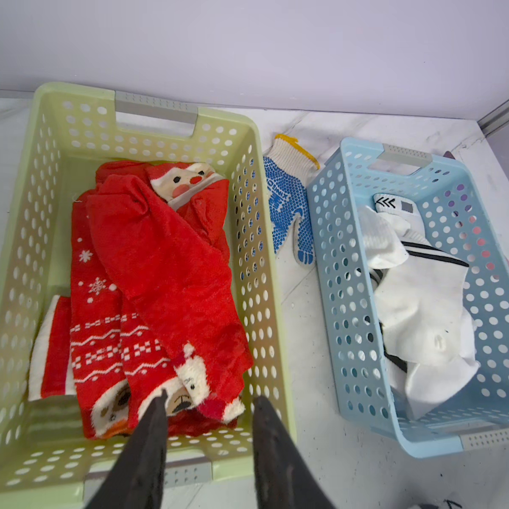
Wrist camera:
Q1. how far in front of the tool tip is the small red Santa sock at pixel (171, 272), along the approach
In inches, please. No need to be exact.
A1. 6 inches.

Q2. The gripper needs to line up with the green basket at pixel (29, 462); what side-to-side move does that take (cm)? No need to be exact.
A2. Just about 13 centimetres to the left.

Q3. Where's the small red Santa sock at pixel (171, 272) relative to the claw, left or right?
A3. I'd say left.

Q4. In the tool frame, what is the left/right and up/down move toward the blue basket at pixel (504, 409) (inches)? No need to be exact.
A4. It's 13 inches to the right and 8 inches down.

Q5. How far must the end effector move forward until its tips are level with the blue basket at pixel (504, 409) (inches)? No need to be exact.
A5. The blue basket at pixel (504, 409): 6 inches.

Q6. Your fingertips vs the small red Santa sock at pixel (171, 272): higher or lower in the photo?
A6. The fingertips are lower in the photo.

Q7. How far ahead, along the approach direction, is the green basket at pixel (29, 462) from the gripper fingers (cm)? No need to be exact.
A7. I'd say 5 centimetres.

